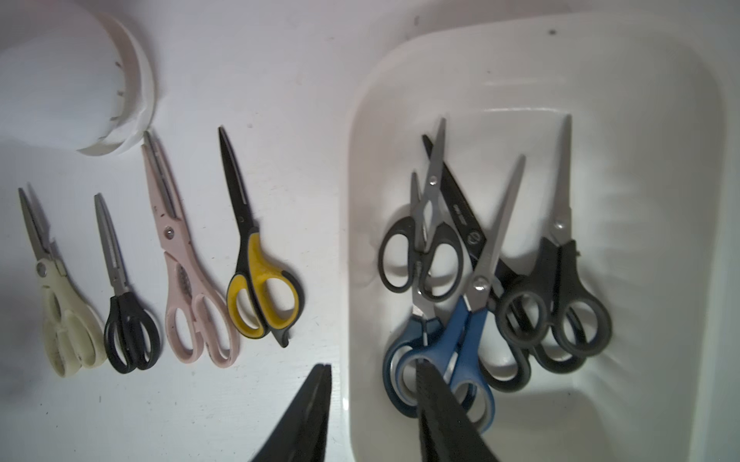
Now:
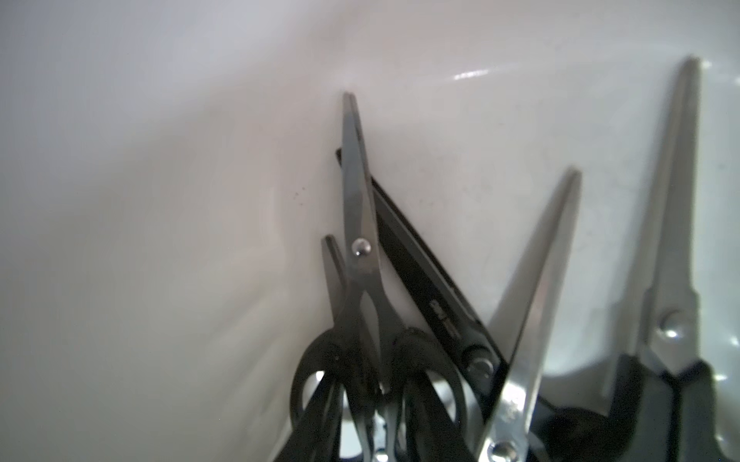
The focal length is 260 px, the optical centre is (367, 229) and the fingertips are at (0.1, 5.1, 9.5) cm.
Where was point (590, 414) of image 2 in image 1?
[526, 273]
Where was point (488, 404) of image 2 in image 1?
[476, 256]
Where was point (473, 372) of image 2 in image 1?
[470, 240]
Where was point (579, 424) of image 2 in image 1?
[519, 276]
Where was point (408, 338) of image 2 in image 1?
[443, 225]
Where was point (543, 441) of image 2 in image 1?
[501, 282]
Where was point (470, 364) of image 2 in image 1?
[469, 236]
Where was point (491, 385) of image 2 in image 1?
[478, 250]
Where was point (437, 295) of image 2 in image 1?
[457, 202]
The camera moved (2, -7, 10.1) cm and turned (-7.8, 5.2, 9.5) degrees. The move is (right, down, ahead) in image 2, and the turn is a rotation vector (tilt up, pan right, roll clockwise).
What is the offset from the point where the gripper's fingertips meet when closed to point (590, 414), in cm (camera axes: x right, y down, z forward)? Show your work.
Same point in image 1: (526, 273)
Lens distortion: small
Without the rotation = (526, 273) rotated by (7.8, -5.2, -9.5) degrees = (496, 213)
Shift in y = 213 - 414 = -201 px
Pixels from centre = 213 - 229 = -16 px
Depth = (focal length · move down - pixels from centre · move ahead) / shift = (260 · (-7) - (-16) · 10.1) / (-201) = (-1820 - (-161.6)) / (-201) = -1658.4 / (-201) = 8.3 cm
Right of the camera ≈ 7.1 cm
Down from the camera ≈ 5.5 cm
Offset = (right, down, depth) - fingertips = (7.1, 5.5, 8.3) - (0.1, 5.1, 9.5) = (7.0, 0.4, -1.2) cm
Would closing now pinch that exact spot? no
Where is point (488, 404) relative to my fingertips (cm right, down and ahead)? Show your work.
Same point in image 1: (476, 256)
Lens distortion: small
Without the rotation = (476, 256) rotated by (7.8, -5.2, -9.5) degrees = (449, 205)
Shift in y = 205 - 404 = -199 px
Pixels from centre = 205 - 229 = -24 px
Depth = (focal length · move down - pixels from centre · move ahead) / shift = (260 · (-7) - (-24) · 10.1) / (-199) = (-1820 - (-242.4)) / (-199) = -1577.6 / (-199) = 7.9 cm
Right of the camera ≈ 3.7 cm
Down from the camera ≈ 5.0 cm
Offset = (right, down, depth) - fingertips = (3.7, 5.0, 7.9) - (0.1, 5.1, 9.5) = (3.6, -0.1, -1.6) cm
Would closing now pinch that exact spot? maybe
